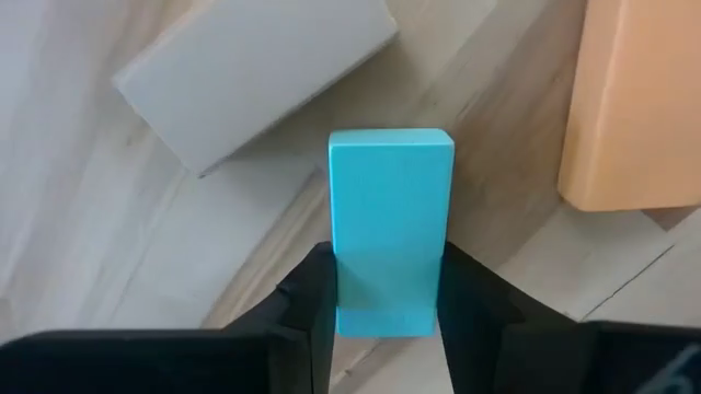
[INFO] the orange block located at (x=634, y=104) camera depth: 0.079 metres
[INFO] the teal block located at (x=391, y=229) range from camera: 0.090 metres
[INFO] depth reading for the surface at (x=588, y=96): 0.082 metres
[INFO] point-to-point distance the surface at (x=463, y=82)–the teal block located at (x=391, y=229): 0.042 metres
[INFO] more distant: the surface at (x=463, y=82) or the surface at (x=149, y=312): the surface at (x=149, y=312)
